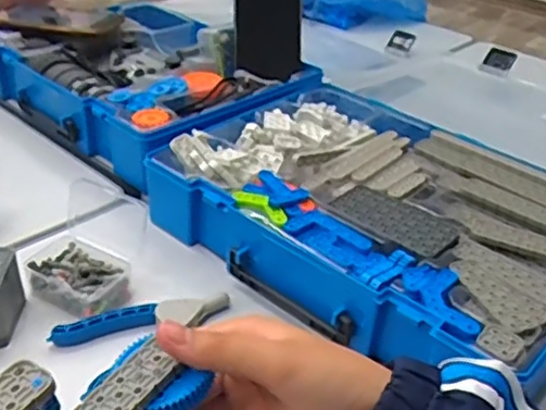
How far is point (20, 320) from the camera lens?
1.725 ft

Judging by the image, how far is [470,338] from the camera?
43.1 centimetres

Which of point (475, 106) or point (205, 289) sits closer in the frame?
point (205, 289)

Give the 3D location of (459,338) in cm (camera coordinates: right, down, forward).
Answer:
(11.9, 8.5, 43.0)

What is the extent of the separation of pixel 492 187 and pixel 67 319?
1.219 ft

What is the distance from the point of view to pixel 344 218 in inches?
21.38

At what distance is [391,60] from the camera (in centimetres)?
102.5

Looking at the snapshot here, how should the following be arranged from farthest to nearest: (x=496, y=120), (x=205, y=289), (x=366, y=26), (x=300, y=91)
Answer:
1. (x=366, y=26)
2. (x=496, y=120)
3. (x=300, y=91)
4. (x=205, y=289)

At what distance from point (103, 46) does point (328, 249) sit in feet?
1.63

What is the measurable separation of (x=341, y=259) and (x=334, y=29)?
694 mm

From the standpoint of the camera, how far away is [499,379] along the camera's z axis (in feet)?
1.14

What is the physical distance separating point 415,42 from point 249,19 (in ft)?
1.13

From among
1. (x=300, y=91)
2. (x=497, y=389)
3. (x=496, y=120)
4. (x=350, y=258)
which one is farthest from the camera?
(x=496, y=120)

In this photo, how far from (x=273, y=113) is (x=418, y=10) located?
0.66 meters

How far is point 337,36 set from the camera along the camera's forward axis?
1.10 meters

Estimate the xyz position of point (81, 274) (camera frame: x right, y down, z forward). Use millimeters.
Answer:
(-152, 55, 539)

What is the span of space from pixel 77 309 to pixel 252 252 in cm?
14.1

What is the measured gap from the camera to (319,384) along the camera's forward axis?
32.8 centimetres

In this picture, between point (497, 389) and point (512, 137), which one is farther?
point (512, 137)

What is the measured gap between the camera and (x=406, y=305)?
0.46m

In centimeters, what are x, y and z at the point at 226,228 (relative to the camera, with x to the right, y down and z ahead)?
(-3.9, 2.0, 56.2)

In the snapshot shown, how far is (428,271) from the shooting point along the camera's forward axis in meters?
0.49

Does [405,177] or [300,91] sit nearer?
[405,177]
